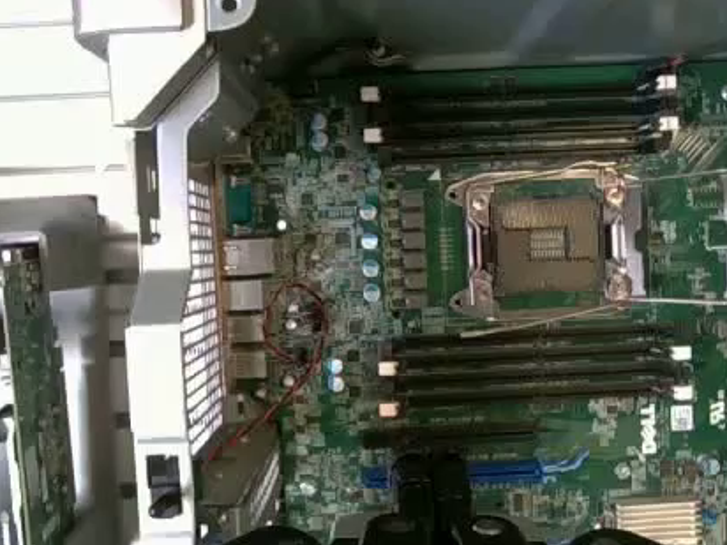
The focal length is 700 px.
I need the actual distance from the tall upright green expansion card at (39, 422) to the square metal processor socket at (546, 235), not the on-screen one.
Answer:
26.1 cm
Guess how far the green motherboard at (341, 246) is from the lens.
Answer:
35.9 cm
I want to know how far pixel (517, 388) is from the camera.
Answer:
35.8 cm
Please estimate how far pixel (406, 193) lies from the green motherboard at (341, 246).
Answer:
4.3 cm
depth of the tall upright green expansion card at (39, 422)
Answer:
32.0 cm
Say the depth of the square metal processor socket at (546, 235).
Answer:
35.6 cm
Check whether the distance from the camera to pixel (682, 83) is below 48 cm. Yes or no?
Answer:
yes
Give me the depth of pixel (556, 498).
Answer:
36.2 cm
